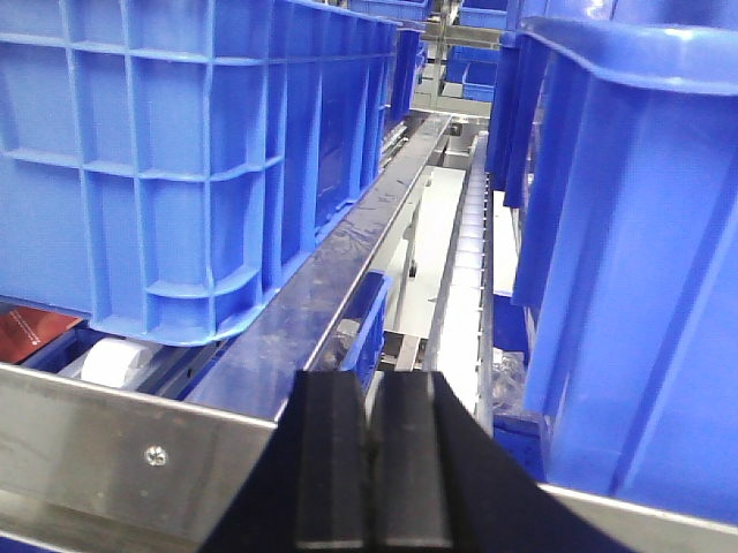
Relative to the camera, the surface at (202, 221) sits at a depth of 261 mm.
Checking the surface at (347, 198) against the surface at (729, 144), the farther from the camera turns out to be the surface at (347, 198).
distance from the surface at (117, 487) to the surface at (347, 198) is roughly 325 mm
